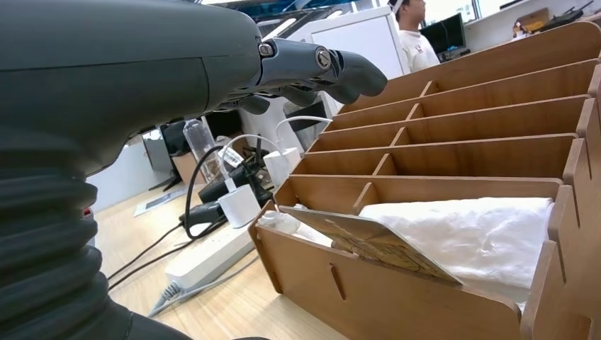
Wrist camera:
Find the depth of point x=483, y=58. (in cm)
18.5
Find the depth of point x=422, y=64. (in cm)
128.2
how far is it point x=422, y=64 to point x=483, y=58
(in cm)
122.7
